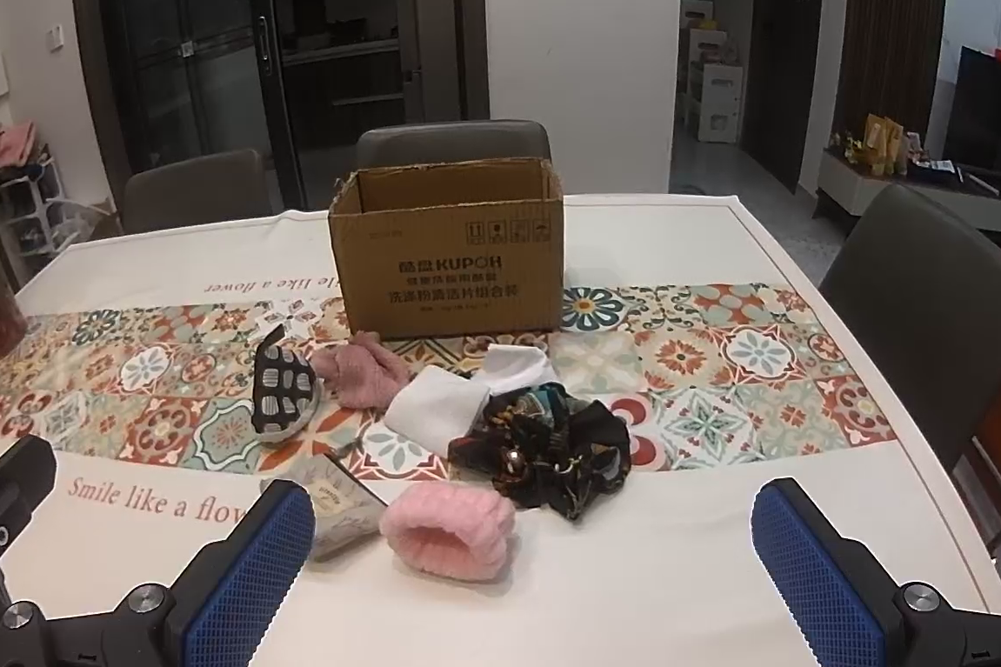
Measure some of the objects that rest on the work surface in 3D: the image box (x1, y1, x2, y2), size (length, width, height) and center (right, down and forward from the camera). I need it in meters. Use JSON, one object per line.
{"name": "pink fluffy wristband", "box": [379, 482, 515, 581], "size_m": [0.086, 0.049, 0.060], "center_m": [-0.037, 0.139, 0.352]}

